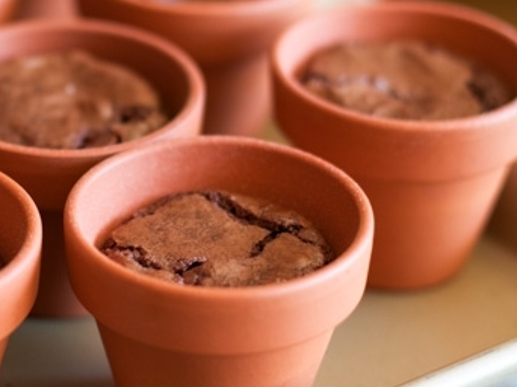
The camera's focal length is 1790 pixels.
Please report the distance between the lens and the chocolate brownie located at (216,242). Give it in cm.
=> 45.3 centimetres.
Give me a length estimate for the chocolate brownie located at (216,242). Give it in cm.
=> 5.6 centimetres.
